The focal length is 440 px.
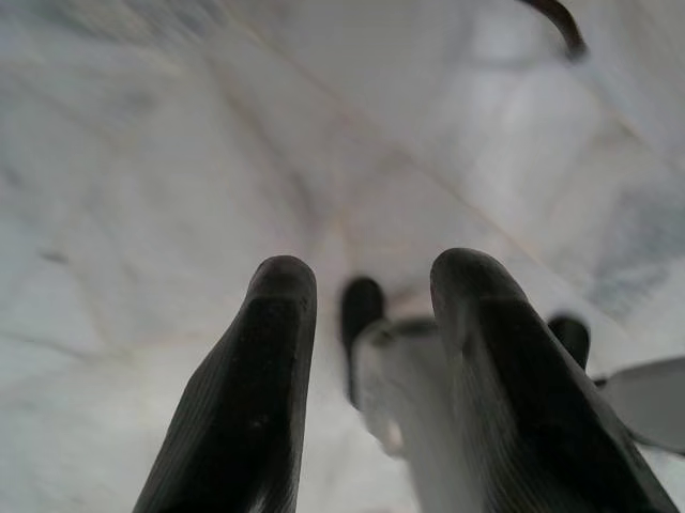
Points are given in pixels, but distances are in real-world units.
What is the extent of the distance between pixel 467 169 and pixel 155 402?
57.0cm

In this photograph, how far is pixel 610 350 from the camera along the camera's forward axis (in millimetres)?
674

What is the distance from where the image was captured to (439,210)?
0.650 metres

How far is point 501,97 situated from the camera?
66.1 centimetres

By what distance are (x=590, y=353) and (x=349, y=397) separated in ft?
1.249

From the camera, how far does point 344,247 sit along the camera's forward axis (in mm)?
639

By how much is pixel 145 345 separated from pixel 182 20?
1.532 feet

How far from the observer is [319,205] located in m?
0.635

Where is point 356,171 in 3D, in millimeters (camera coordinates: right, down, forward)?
(16, -123, 639)

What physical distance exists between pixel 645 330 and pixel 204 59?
30.85 inches

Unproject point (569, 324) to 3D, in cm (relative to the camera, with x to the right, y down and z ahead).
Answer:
(34.4, 10.6, 66.5)

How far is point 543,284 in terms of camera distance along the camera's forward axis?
0.663m

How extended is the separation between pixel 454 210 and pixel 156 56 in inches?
19.08

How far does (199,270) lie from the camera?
2.044ft

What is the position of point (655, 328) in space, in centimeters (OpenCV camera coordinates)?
(48.7, 11.5, 67.9)

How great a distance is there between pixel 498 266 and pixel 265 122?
0.585 meters

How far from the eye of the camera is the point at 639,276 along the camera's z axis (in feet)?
2.216

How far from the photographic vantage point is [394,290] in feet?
2.119
